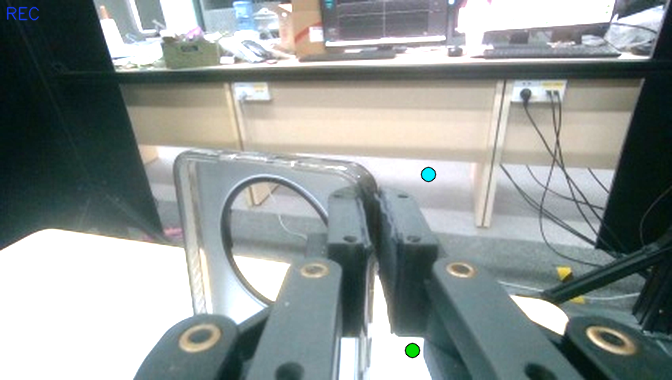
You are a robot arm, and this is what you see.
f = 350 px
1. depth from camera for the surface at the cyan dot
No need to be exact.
7 ft
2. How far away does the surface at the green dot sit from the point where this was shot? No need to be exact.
1 ft
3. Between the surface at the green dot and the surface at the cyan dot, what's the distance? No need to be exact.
6 ft
